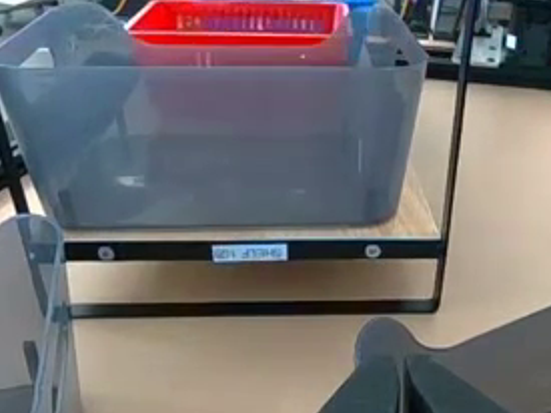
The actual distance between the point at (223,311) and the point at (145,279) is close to 0.054 metres.
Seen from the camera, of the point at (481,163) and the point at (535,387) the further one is the point at (481,163).
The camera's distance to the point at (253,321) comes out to 0.333 metres.
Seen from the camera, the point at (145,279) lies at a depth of 0.369 metres.
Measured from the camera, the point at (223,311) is 0.344 metres away.
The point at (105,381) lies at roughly 0.297 metres from the camera.
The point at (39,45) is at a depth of 0.319 metres.
